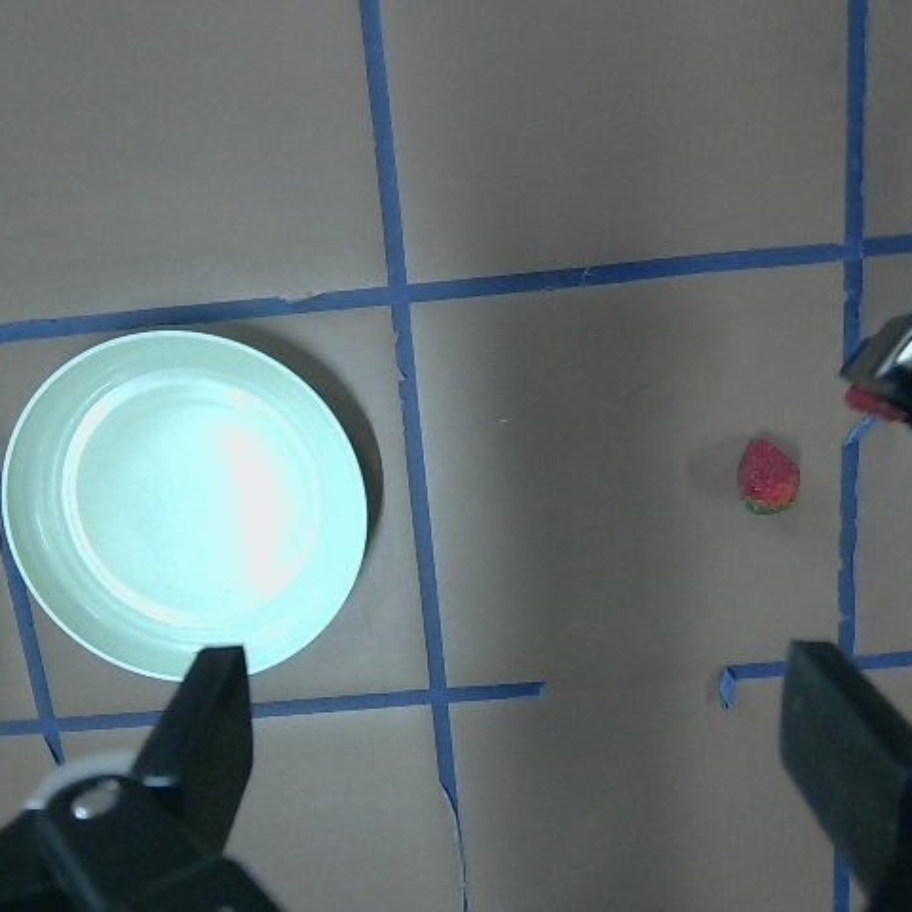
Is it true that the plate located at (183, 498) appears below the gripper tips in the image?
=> no
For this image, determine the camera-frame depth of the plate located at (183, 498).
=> 49.4 cm
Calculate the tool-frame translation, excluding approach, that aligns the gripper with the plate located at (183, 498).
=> 16.7 cm to the left and 5.6 cm down
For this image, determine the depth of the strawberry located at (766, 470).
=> 46.7 cm
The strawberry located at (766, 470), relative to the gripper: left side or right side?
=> right
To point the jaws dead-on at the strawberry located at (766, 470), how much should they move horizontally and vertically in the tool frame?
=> 14.8 cm to the right and 3.5 cm down
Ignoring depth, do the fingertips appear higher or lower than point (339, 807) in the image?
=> higher
